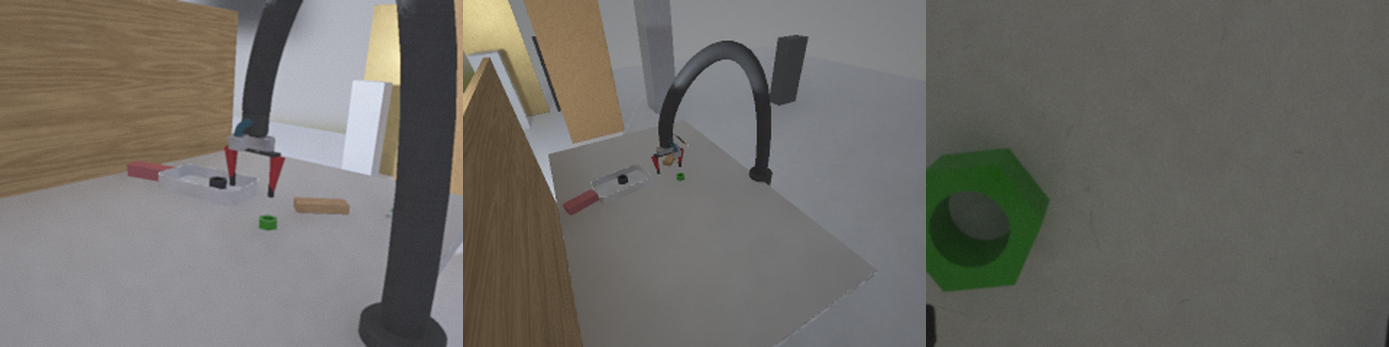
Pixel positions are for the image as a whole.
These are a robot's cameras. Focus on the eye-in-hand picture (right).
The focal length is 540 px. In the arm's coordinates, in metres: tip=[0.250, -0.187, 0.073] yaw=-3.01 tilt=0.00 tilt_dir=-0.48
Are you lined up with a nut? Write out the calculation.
Nut: at (960, 249)
Where the gripper would land: (1140, 211)
Offset right in the picture: about -0.048 m
Offset up in the picture: about -0.008 m
Picture right, in the arm's axes = (cos(yaw), sin(yaw)) = (cos(-3.01), sin(-3.01)) = (-0.991, -0.131)
Picture up, in the arm's axes = (-sin(yaw), cos(yaw)) = (0.131, -0.991)
Move = offset right * picture right + offset up * picture up = -0.048 * (-0.991, -0.131) + (-0.008) * (0.131, -0.991) = (0.047, 0.014) m
Target = tip + move = (0.250, -0.187) + (0.047, 0.014) = (0.297, -0.173) m
Distance to move = sqrt(0.047^2 + 0.014^2) = 0.049 m
Lined up (within 0.02 m)? 0.049 >= 0.02, so no
